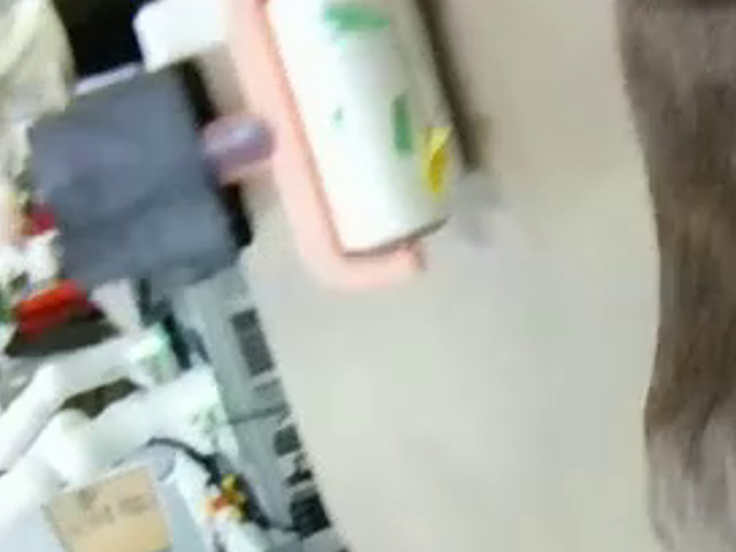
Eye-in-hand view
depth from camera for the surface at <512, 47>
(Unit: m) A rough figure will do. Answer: 0.33 metres
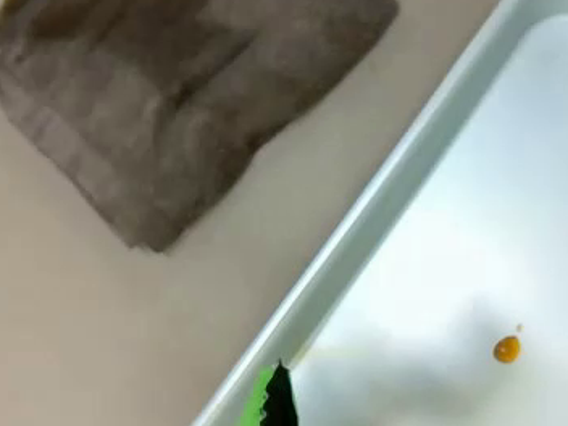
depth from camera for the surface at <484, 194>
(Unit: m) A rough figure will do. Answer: 0.24 metres
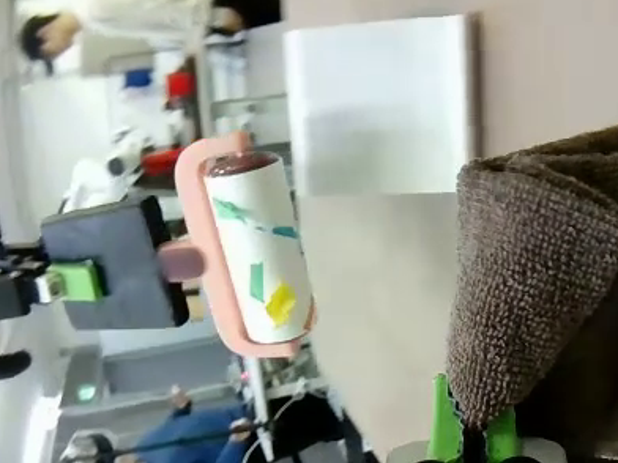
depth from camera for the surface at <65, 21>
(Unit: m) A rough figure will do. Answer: 1.91 metres
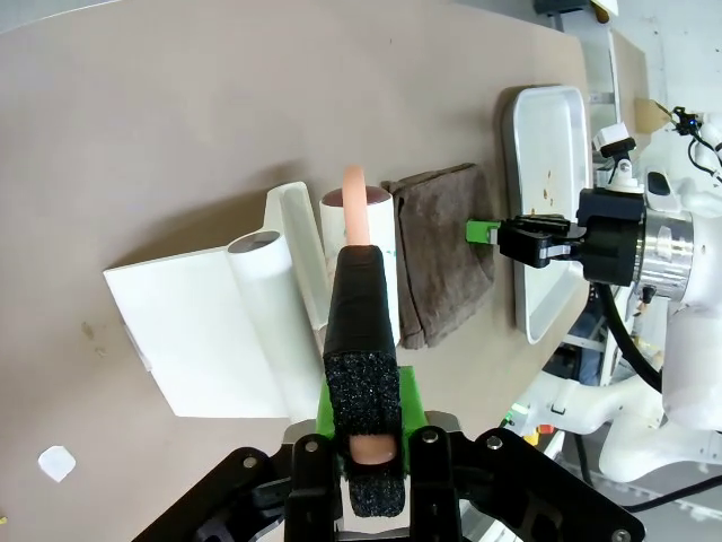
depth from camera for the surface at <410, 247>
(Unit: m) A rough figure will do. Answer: 0.35 metres
